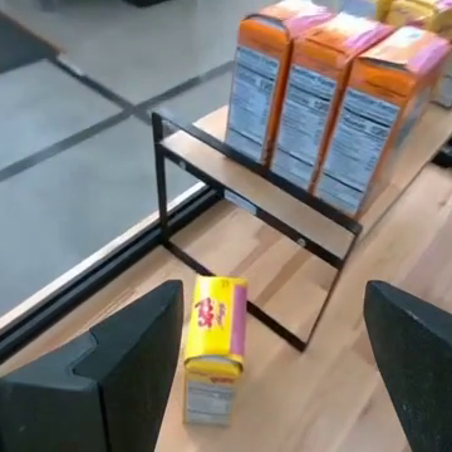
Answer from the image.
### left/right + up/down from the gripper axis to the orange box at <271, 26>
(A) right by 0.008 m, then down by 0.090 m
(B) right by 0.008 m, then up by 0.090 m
(B) right by 0.008 m, then up by 0.090 m

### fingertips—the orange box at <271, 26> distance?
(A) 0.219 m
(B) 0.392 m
(A) 0.219 m

